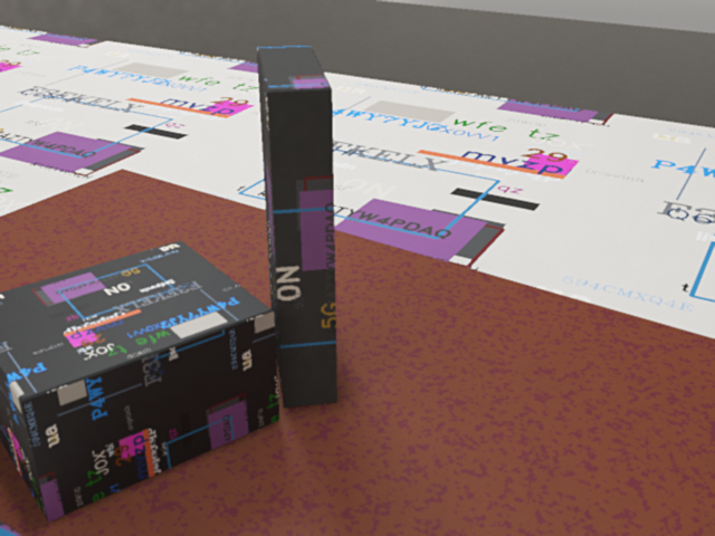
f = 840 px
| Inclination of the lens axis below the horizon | 28 deg |
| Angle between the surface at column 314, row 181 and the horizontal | 90 deg |
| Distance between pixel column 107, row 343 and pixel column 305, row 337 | 8.8 centimetres |
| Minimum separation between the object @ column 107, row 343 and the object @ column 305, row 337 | 0.6 centimetres |
